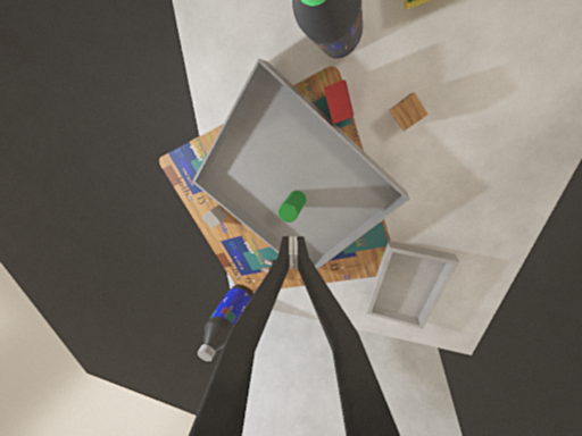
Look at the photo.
Relative to where the hand is now, is the surface at (395, 235) left or right? Tell me briefly.
Right!
Relative to where the hand is now, is the bottle near (224, 320) left or right? Tell me briefly.
Left!
Relative to where the hand is now, is the cube near (215, 217) left or right? Tell me briefly.
Left!
Relative to where the hand is now, is the block near (408, 111) left or right? Tell me briefly.
Right!
Relative to where the hand is now, is the block near (339, 101) left or right? Tell me briefly.
Right!
Relative to where the hand is now, is the bottle near (331, 24) left or right? Tell me briefly.
Right!
Determine the lateral and vertical displacement of the end effector required to align it with the surface at (323, 253) in the gripper frame. Tell me briefly.
Go 2.4 inches right and 6.0 inches down.
so is the tray near (410, 283) left of the tool tip or what
Reply YES or NO.
NO.
